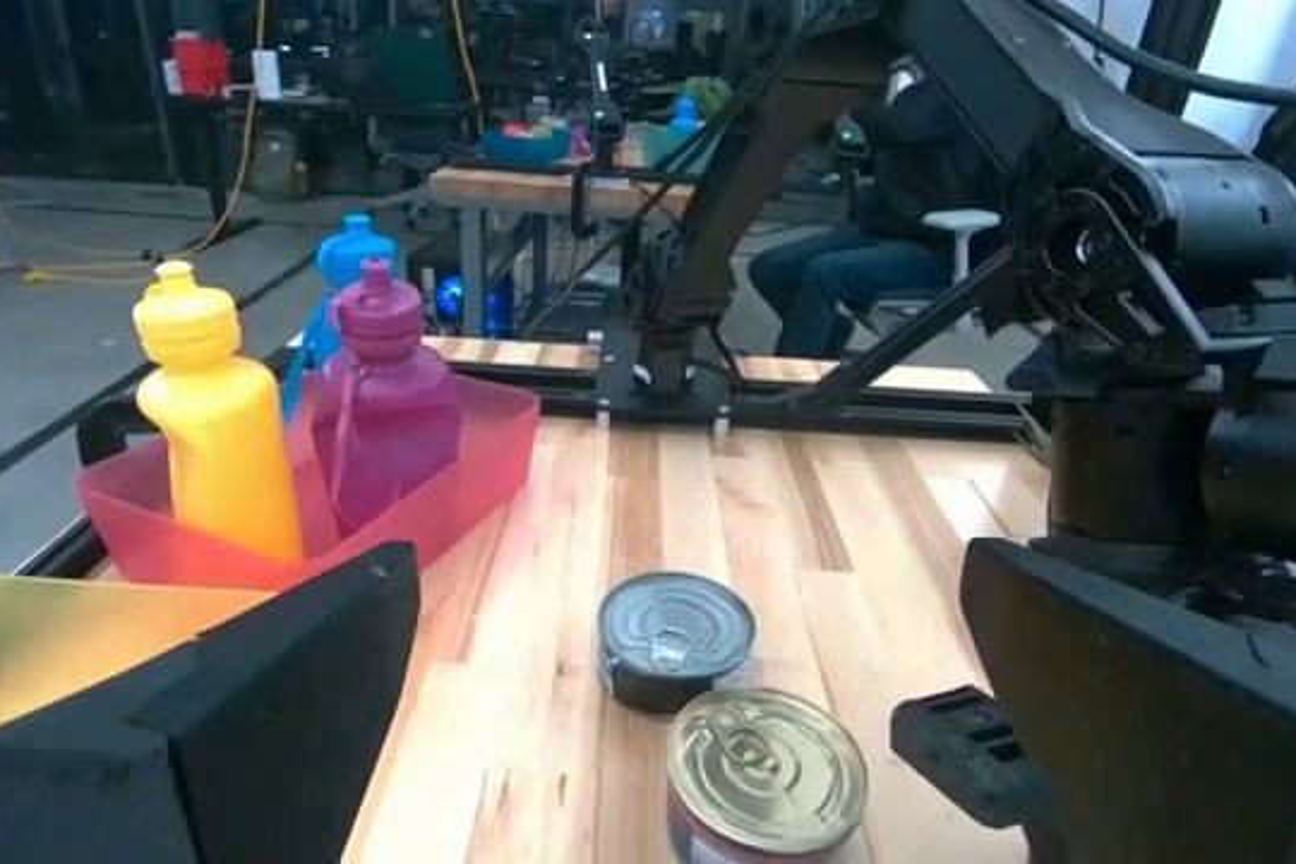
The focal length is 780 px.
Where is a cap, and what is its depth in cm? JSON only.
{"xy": [183, 313], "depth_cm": 38.9}
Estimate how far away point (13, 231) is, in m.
3.799
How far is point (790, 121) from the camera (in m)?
0.467
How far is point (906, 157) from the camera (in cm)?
200.7
